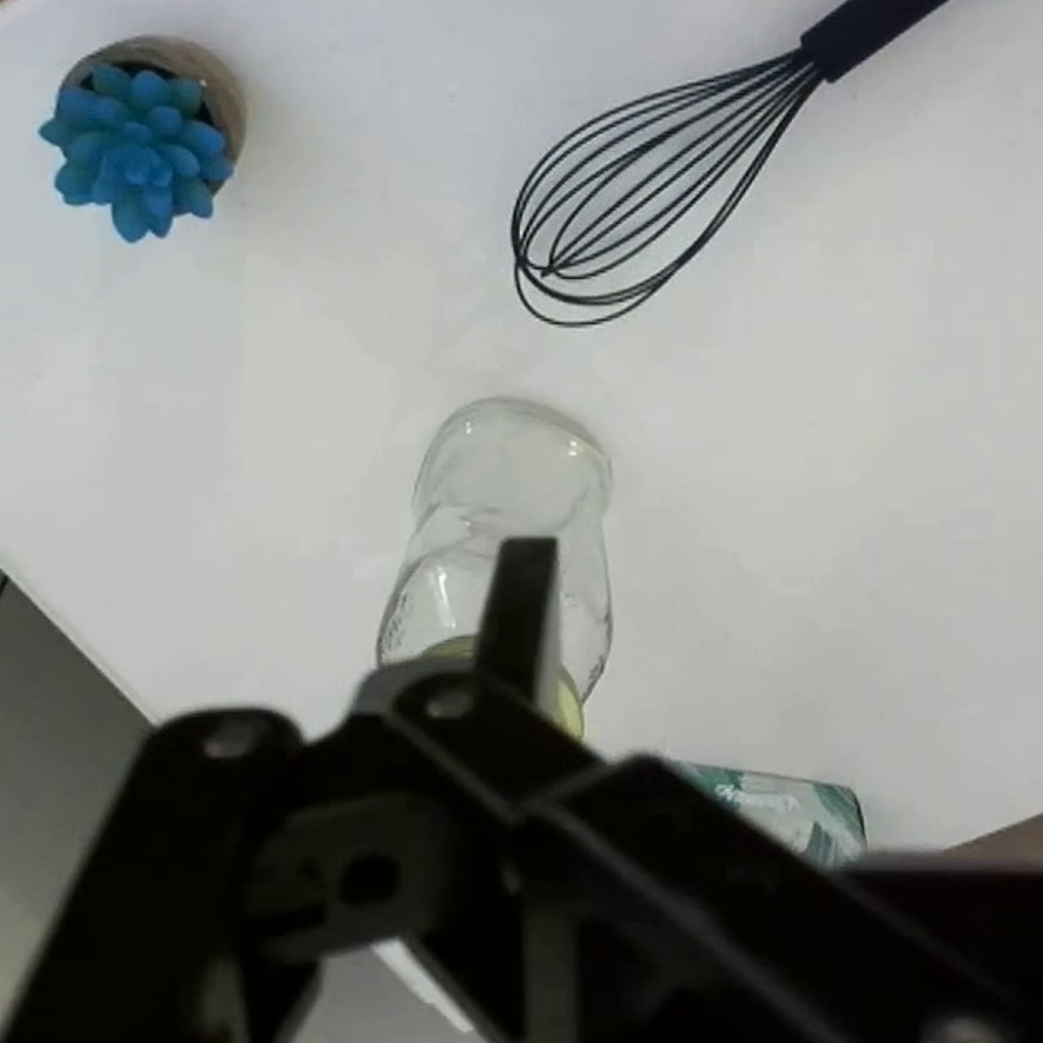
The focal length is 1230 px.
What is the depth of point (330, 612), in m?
0.603
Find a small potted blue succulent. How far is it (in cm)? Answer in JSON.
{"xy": [142, 129], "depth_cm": 41.2}
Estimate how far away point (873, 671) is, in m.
0.634
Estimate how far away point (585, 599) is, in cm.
44.5
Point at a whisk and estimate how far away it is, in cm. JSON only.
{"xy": [632, 193], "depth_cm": 50.8}
